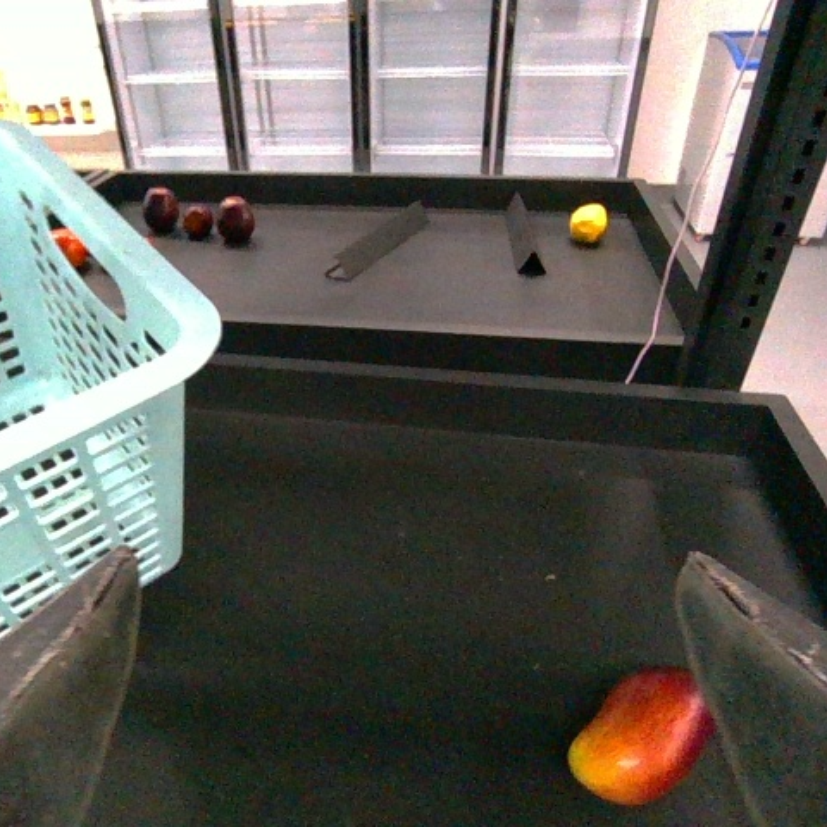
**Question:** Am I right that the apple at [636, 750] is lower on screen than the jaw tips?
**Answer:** yes

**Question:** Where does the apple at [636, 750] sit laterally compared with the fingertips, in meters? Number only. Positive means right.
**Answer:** +0.171

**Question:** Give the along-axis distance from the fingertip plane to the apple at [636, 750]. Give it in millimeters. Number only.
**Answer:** 192

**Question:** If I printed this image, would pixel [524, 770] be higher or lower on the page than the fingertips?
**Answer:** lower

